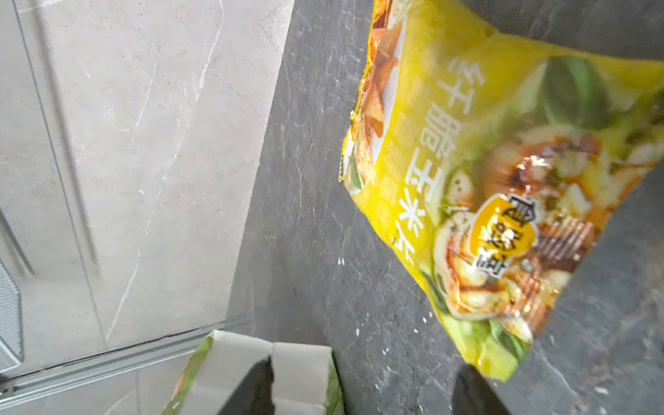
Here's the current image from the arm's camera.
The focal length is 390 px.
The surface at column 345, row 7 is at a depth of 0.274 meters.
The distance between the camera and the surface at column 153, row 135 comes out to 0.478 meters.
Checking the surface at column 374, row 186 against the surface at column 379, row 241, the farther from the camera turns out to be the surface at column 379, row 241.
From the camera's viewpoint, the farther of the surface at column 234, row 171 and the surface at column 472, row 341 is the surface at column 234, row 171.
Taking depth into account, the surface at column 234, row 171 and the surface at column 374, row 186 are 0.424 meters apart.
